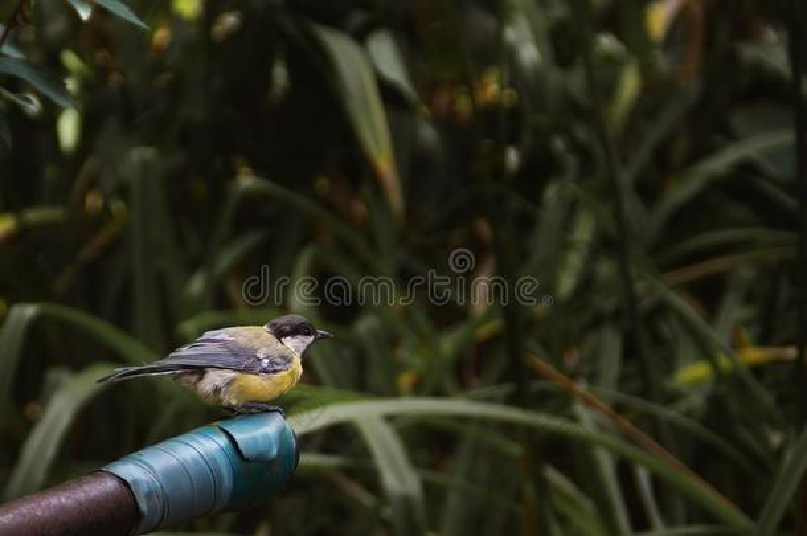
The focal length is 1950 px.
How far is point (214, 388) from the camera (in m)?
1.038
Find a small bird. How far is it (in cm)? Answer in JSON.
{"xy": [238, 363], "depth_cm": 107.6}
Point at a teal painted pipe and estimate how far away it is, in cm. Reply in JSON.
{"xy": [209, 469], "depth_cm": 101.8}
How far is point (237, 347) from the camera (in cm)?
109.9
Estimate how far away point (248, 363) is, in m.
1.078
